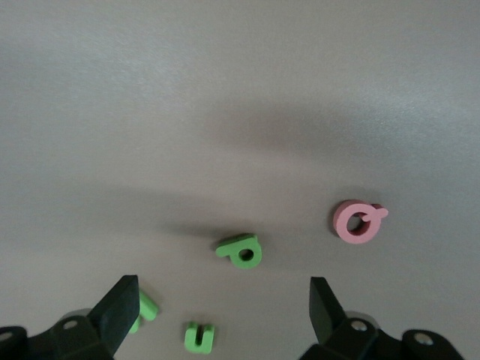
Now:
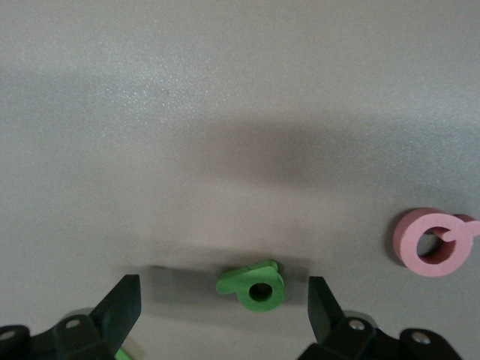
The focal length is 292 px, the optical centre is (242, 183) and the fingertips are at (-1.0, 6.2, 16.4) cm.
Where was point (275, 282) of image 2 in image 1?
[256, 248]
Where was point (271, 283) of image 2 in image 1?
[253, 249]
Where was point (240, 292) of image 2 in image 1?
[232, 255]
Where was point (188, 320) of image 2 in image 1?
[194, 273]
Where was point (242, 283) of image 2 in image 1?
[234, 249]
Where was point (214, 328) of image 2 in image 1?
[213, 280]
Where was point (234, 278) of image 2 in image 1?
[228, 246]
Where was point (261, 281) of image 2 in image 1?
[246, 248]
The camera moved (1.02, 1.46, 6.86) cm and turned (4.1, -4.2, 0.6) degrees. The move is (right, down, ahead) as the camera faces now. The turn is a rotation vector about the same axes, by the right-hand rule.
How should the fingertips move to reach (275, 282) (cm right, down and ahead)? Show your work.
In image 1: (256, 248)
Lens distortion: small, but the shift is too small to rely on once the turn is undone
Depth by eye ≈ 14.5 cm
Right of the camera = (x − centre x) × depth / focal length = (275 − 242) × 14.5 / 292 = 1.6 cm
Down from the camera = (y − centre y) × depth / focal length = (282 − 183) × 14.5 / 292 = 4.9 cm
Offset = (right, down, depth) − fingertips = (1.6, 4.9, 14.5) − (-1.0, 6.2, 16.4) = (2.6, -1.3, -1.9) cm
Between the fingers? maybe
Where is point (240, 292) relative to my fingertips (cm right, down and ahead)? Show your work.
In image 1: (232, 255)
Lens distortion: small
Without the rotation = (232, 255) rotated by (-4.1, 4.2, -0.6) degrees = (254, 278)
Disparity in x = 254 − 240 = 14 px
Pixels from centre = 254 − 242 = 12 px
Depth = (focal length × move right − pixels from centre × move ahead) / disparity = (292 × 1.02 − 12 × 6.86) / 14 = (297.84 − 82.32) / 14 = 215.52 / 14 = 15.4 cm
Right of the camera = (x − centre x) × depth / focal length = (240 − 242) × 15.4 / 292 = -0.1 cm
Down from the camera = (y − centre y) × depth / focal length = (292 − 183) × 15.4 / 292 = 5.7 cm
Offset = (right, down, depth) − fingertips = (-0.1, 5.7, 15.4) − (-1.0, 6.2, 16.4) = (0.9, -0.5, -1.0) cm
Between the fingers? yes
